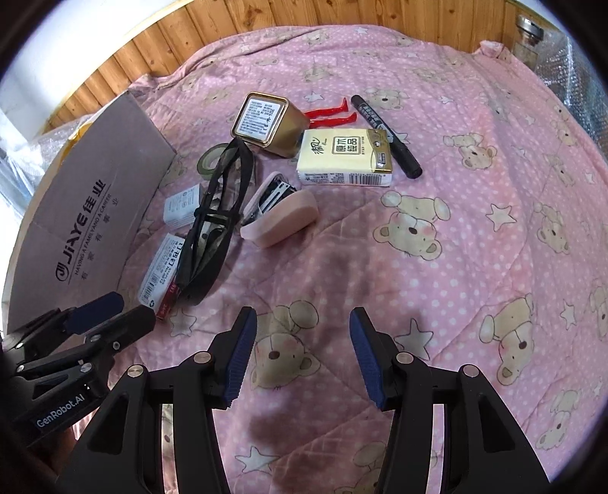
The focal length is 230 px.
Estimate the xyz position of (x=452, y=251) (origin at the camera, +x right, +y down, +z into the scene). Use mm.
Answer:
(108, 0, 142)

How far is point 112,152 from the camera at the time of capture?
0.172 metres

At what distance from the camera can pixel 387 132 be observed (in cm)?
18.7

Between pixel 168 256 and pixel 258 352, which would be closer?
pixel 258 352

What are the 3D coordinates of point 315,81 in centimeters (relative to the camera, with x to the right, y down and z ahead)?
(2.0, -24.6, 27.4)

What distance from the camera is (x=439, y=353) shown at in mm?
118

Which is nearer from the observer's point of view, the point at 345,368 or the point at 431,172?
the point at 345,368

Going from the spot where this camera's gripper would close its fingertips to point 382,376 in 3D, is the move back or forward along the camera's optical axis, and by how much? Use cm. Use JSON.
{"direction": "back", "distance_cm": 6.1}

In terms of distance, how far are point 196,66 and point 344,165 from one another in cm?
54.5

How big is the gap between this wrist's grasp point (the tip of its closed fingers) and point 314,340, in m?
0.023

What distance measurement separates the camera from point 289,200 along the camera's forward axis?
164mm

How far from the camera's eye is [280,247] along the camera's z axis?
0.171 m

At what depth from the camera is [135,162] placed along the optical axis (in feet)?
0.675

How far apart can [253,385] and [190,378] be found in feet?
0.251

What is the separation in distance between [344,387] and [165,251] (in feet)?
0.583

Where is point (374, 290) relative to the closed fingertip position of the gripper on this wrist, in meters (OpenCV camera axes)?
(0.046, -0.012, 0.015)

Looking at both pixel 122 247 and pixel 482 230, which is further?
pixel 122 247

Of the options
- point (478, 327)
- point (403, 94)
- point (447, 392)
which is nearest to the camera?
point (447, 392)

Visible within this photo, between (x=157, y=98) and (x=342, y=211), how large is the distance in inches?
23.43

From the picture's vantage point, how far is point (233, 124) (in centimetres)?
18.1

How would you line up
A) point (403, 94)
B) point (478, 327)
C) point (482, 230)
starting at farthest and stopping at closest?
point (403, 94) → point (482, 230) → point (478, 327)

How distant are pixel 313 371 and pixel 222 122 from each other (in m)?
0.308

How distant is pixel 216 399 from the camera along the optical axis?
62 mm

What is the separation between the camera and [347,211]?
0.564 ft

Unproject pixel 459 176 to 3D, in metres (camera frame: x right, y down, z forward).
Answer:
(0.141, -0.066, 0.165)

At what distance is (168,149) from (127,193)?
0.086 m

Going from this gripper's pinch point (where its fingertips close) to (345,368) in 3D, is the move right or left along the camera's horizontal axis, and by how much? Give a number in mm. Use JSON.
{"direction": "right", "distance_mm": 26}
